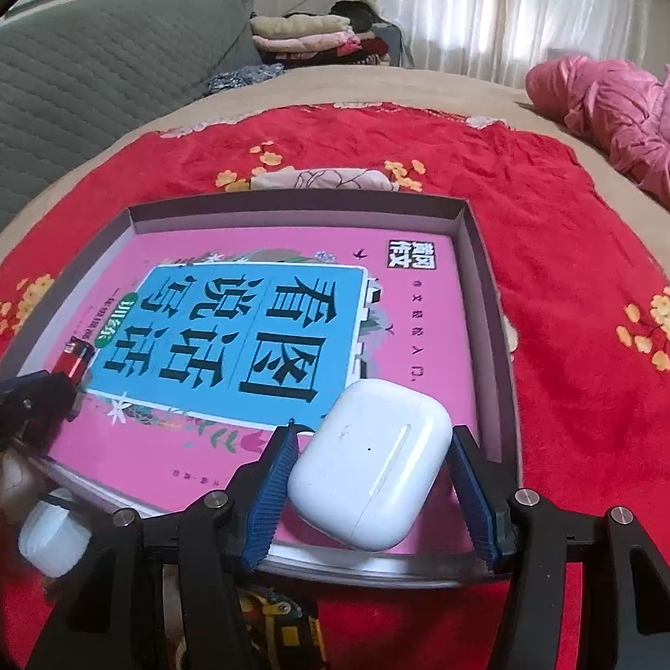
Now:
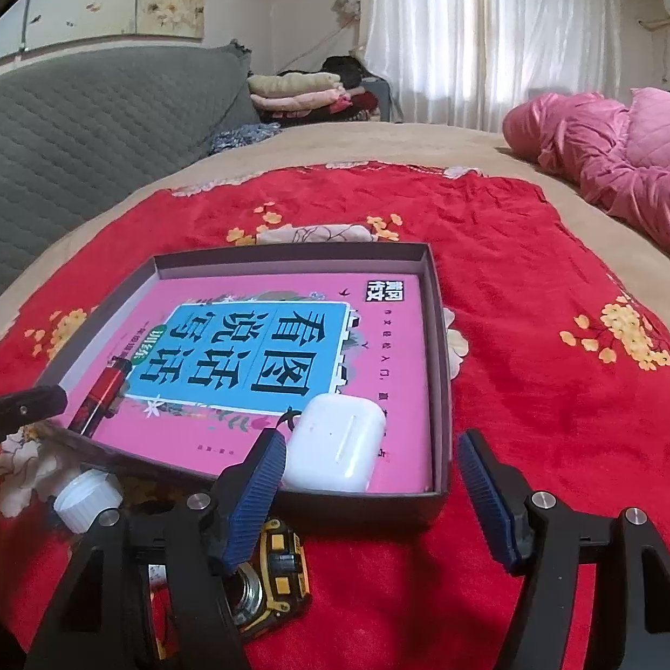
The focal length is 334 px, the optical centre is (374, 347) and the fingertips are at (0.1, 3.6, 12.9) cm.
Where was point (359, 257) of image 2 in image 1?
[377, 209]
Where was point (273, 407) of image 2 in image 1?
[269, 417]
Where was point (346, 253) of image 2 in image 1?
[361, 203]
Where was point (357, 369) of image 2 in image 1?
[381, 364]
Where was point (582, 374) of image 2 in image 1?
[638, 382]
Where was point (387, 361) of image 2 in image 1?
[419, 354]
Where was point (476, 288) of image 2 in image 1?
[517, 260]
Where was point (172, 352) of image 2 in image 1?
[142, 331]
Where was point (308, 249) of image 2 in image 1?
[314, 196]
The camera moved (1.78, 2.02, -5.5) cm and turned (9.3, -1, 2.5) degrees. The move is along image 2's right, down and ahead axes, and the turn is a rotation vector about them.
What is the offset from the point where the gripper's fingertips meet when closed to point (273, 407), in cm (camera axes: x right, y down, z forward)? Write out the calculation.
Match in image 1: (269, 417)
Lens distortion: small
Corrected for the turn = (269, 417) rotated by (-9.3, 1, -2.5) degrees = (275, 480)
Shift in y = 480 − 407 = 73 px
Pixels from centre = 480 − 347 = 133 px
Depth = (focal length × move down − pixels from centre × move ahead) ÷ shift = (334 × 2.02 − 133 × (-5.5)) ÷ 73 = (674.68 − (-731.5)) ÷ 73 = 1406.18 ÷ 73 = 19.3 cm
Right of the camera ≈ -6.1 cm
Down from the camera ≈ 3.6 cm
From the fingertips = (right, down, depth) − fingertips = (-6.1, 3.6, 19.3) − (0.1, 3.6, 12.9) = (-6.2, 0.0, 6.4) cm
Between the fingers? no
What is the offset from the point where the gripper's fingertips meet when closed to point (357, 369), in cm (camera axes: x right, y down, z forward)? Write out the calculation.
Match in image 1: (381, 364)
Lens distortion: small
Corrected for the turn = (381, 364) rotated by (-9.3, 1, -2.5) degrees = (389, 419)
Shift in y = 419 − 369 = 50 px
Pixels from centre = 419 − 347 = 72 px
Depth = (focal length × move down − pixels from centre × move ahead) ÷ shift = (334 × 2.02 − 72 × (-5.5)) ÷ 50 = (674.68 − (-396)) ÷ 50 = 1070.68 ÷ 50 = 21.4 cm
Right of the camera = (x − centre x) × depth ÷ focal length = (357 − 374) × 21.4 ÷ 334 = -1.1 cm
Down from the camera = (y − centre y) × depth ÷ focal length = (369 − 347) × 21.4 ÷ 334 = 1.4 cm
From the fingertips = (right, down, depth) − fingertips = (-1.1, 1.4, 21.4) − (0.1, 3.6, 12.9) = (-1.2, -2.2, 8.5) cm
Between the fingers? no
